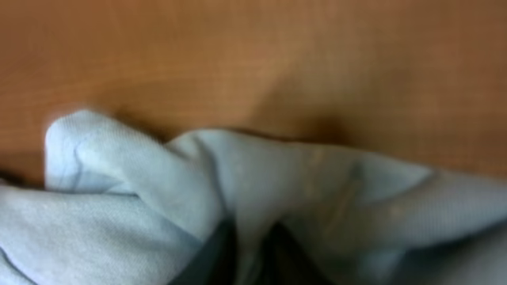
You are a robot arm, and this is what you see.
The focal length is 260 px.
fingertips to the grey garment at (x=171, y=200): 3 centimetres
